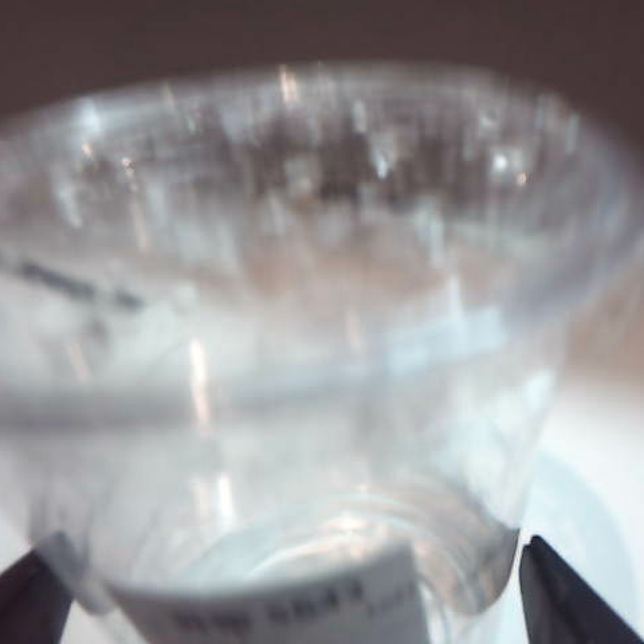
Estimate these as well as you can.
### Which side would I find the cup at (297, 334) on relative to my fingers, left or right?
Left.

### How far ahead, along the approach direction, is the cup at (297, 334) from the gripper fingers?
16.1 centimetres.

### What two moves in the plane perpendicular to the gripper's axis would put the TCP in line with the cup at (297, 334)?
2.1 centimetres left; 6.3 centimetres down.

